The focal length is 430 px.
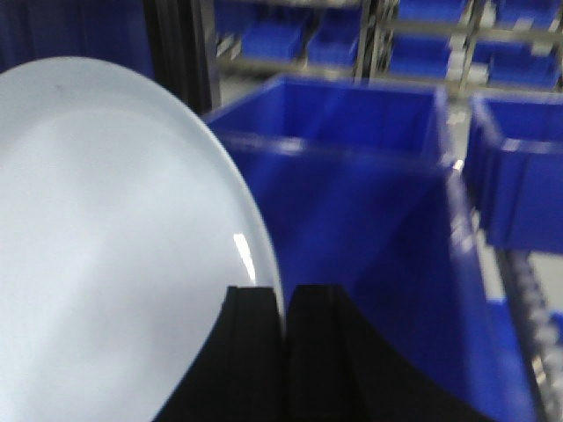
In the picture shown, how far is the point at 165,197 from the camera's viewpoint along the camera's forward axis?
6.60 inches

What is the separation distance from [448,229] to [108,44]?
0.632 metres

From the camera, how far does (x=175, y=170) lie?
16.6cm

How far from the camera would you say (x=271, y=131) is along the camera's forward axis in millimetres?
885

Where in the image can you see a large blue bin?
(369, 221)

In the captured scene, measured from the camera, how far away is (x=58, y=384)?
0.175 meters

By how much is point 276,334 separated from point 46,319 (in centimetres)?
12.7

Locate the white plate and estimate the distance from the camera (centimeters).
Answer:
(115, 247), 17.5 centimeters

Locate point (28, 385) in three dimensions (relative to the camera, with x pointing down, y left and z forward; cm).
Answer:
(7.6, 10.0, 17.5)

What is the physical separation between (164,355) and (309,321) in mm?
91

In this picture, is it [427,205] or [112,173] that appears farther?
[427,205]

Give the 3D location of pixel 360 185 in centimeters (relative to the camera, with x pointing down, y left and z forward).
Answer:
(-1.1, -9.0, 48.9)

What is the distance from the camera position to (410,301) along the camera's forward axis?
1.699 ft

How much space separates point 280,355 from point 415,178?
41.0 centimetres

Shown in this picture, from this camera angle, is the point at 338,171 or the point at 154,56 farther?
the point at 154,56

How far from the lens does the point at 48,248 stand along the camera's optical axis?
181 millimetres

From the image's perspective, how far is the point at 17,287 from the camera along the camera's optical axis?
180 mm

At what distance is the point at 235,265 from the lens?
156 millimetres

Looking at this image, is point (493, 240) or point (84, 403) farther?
point (493, 240)
